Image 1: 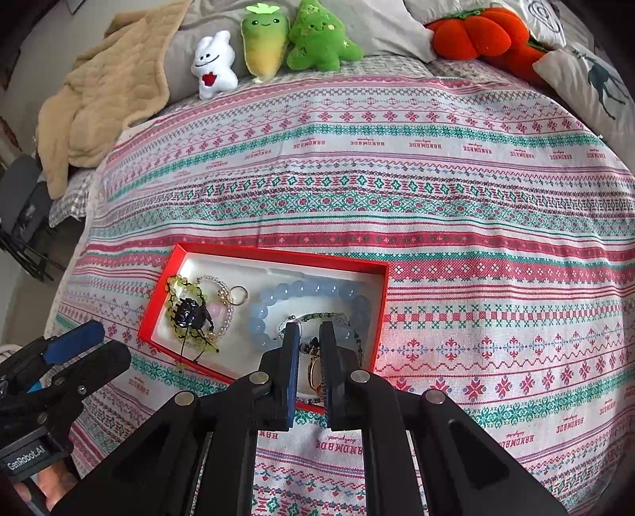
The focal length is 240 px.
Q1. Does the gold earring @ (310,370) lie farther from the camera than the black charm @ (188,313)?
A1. Nope.

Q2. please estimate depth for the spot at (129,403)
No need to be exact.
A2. 185 millimeters.

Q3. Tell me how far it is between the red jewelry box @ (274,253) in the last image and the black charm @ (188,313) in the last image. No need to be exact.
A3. 82 millimeters.

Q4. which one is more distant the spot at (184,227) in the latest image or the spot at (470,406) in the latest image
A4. The spot at (184,227) in the latest image.

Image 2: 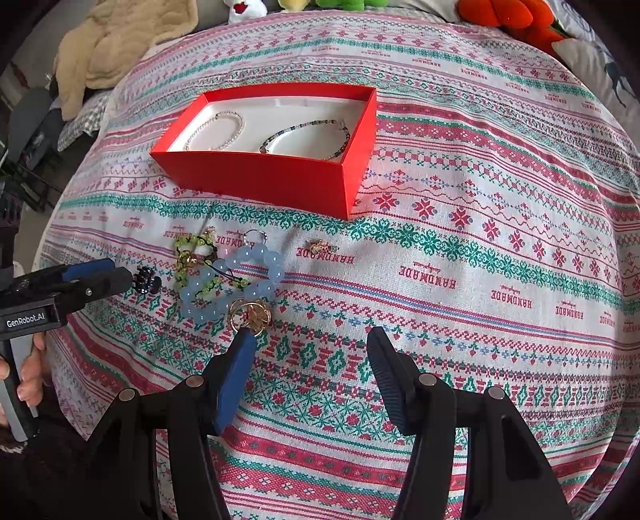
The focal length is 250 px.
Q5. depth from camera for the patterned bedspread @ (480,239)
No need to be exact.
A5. 149 millimeters.

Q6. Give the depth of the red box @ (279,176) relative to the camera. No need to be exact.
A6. 152 millimeters.

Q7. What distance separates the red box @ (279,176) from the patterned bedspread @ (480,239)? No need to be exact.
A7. 149 millimeters.

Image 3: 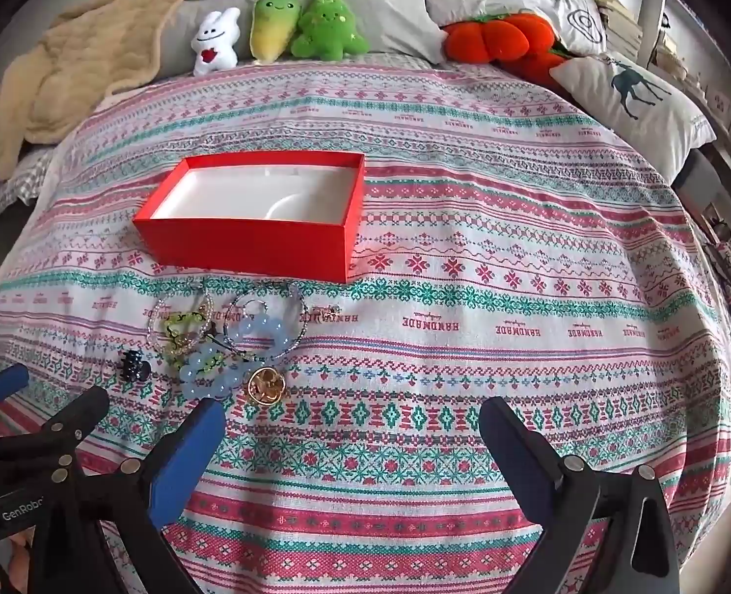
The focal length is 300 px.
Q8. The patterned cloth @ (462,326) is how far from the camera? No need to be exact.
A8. 209 millimeters.

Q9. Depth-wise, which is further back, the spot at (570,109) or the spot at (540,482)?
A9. The spot at (570,109).

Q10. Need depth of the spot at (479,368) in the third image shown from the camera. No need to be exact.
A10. 198 millimeters.

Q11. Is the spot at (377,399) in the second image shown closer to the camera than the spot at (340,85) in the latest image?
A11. Yep.

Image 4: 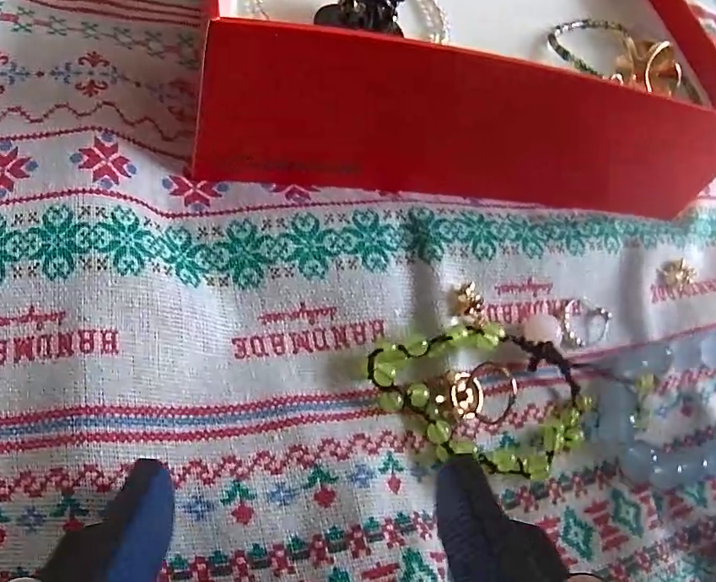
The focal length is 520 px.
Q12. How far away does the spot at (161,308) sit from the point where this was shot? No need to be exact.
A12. 146 millimeters.

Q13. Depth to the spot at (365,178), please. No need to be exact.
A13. 181 millimeters.

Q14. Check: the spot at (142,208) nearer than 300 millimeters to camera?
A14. Yep.

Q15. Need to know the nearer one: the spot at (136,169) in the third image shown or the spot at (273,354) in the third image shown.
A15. The spot at (273,354) in the third image shown.

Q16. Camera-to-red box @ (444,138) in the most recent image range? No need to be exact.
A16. 169 millimeters.

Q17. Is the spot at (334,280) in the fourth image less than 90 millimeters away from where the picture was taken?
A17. Nope.

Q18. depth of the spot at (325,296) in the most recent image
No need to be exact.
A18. 166 millimeters.

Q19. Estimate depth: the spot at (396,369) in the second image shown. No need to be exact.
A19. 81 millimeters.

